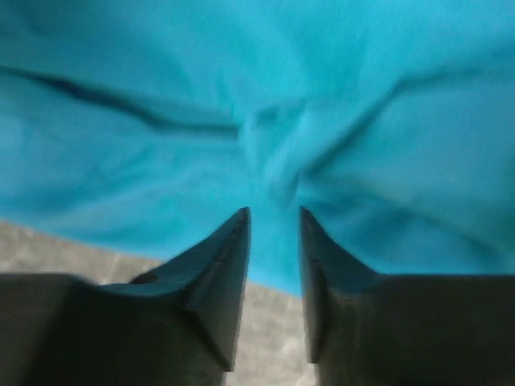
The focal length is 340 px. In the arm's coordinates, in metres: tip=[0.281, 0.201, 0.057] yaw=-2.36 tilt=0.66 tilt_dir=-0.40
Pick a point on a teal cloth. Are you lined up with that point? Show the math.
Teal cloth: at (175, 98)
Going straight down, the gripper lands at: (295, 193)
Gap right in the image ≈ -0.067 m
Gap up in the image ≈ 0.049 m
Image right, in the arm's axes = (cos(yaw), sin(yaw)) = (cos(-2.36), sin(-2.36)) = (-0.710, -0.704)
Image up, in the arm's axes = (-sin(yaw), cos(yaw)) = (0.704, -0.710)
Move = gap right × image right + gap up × image up = -0.067 × (-0.710, -0.704) + 0.049 × (0.704, -0.710) = (0.082, 0.012) m
Goal = tip + move = (0.281, 0.201) + (0.082, 0.012) = (0.363, 0.213) m
Distance to move = √(0.082² + 0.012²) = 0.083 m
Lined up (within 0.02 m)? 0.083 ≥ 0.02, so no
